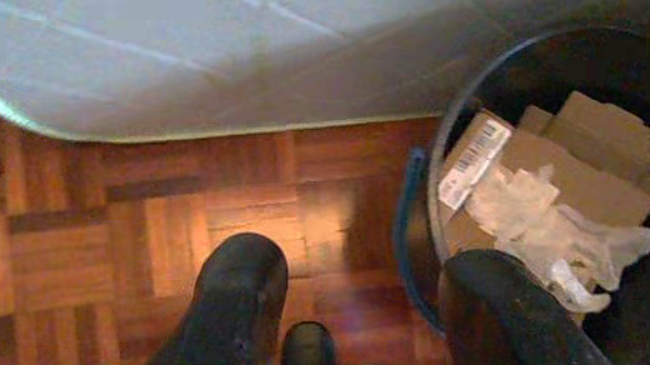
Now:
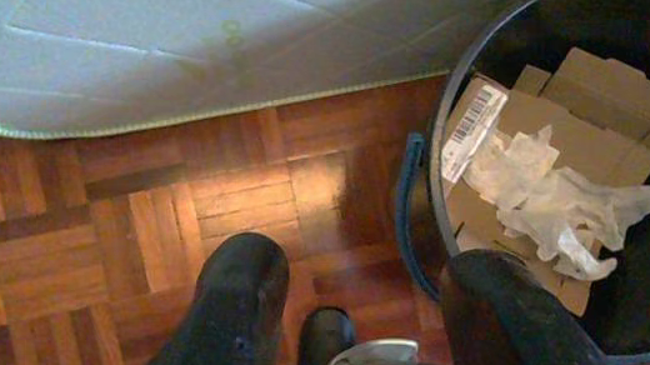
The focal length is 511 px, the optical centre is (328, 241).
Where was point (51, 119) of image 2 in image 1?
[82, 120]
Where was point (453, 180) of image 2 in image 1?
[453, 207]
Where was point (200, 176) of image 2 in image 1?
[215, 189]
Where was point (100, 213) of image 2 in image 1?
[116, 215]
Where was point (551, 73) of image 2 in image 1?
[553, 114]
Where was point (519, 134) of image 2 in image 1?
[520, 170]
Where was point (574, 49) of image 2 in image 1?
[575, 93]
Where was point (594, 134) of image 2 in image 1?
[592, 176]
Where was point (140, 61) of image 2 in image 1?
[171, 70]
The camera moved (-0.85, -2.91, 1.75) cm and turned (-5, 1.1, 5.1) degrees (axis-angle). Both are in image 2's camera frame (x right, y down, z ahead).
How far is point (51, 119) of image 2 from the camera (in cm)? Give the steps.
Match in image 1: (82, 120)
Lens distortion: small
With the camera's turn undone = (82, 120) rotated by (5, -1.1, -5.1) degrees = (52, 94)
Parallax in y = 94 - 119 = -25 px
Pixels from centre = 94 - 241 = -147 px
Depth = (focal length · move down - pixels from centre · move ahead) / parallax = (511 · (-2.91) - (-147) · 1.75) / (-25) = (-1487.01 - (-257.25)) / (-25) = -1229.76 / (-25) = 49.2 cm
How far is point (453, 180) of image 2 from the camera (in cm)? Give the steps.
Match in image 1: (453, 207)
Lens distortion: small
With the camera's turn undone = (453, 207) rotated by (5, -1.1, -5.1) degrees = (438, 151)
Parallax in y = 151 - 180 = -29 px
Pixels from centre = 151 - 241 = -90 px
Depth = (focal length · move down - pixels from centre · move ahead) / parallax = (511 · (-2.91) - (-90) · 1.75) / (-29) = (-1487.01 - (-157.5)) / (-29) = -1329.51 / (-29) = 45.8 cm
